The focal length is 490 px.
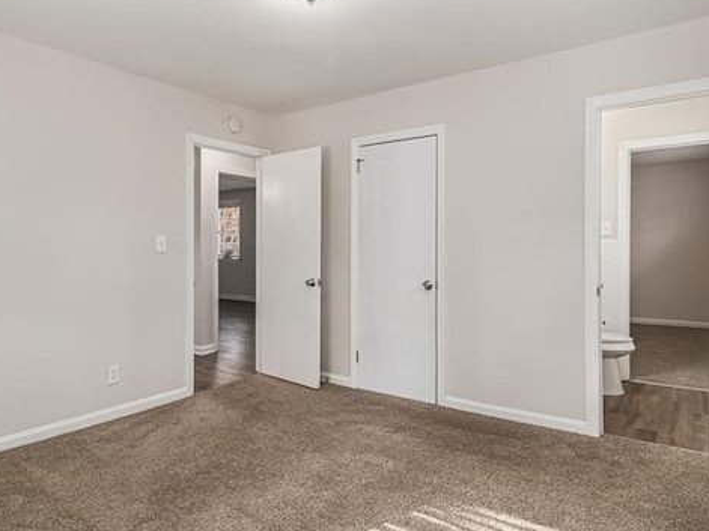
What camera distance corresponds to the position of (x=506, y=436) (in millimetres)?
3048

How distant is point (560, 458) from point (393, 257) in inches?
71.5

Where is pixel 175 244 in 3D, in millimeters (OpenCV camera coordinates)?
(-1378, -165, 3767)

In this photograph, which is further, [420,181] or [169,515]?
[420,181]

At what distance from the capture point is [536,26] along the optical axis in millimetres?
2727

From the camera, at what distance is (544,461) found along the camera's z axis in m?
2.70

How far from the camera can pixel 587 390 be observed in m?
3.06

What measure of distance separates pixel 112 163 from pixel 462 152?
2.45m

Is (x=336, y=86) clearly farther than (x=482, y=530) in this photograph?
Yes

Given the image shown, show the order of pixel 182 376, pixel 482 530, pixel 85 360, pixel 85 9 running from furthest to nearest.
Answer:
pixel 182 376 > pixel 85 360 > pixel 85 9 > pixel 482 530

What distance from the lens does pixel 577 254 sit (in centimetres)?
307

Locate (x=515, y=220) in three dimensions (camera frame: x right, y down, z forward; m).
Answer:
(1.08, -0.31, 3.30)

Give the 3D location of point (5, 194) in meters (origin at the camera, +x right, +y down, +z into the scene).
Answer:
(-2.03, -0.41, 2.83)

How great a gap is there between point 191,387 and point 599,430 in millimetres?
2915

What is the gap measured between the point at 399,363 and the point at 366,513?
178 cm

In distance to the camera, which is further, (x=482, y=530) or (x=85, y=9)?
(x=85, y=9)

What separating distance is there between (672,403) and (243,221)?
27.0 ft

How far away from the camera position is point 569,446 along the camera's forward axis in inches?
114

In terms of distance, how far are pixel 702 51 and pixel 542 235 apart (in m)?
1.30

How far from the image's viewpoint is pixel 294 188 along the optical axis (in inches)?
167

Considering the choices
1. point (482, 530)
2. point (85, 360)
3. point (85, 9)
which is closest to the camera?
point (482, 530)

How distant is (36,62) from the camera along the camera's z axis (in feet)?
9.61

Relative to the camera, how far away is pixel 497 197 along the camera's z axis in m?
3.37
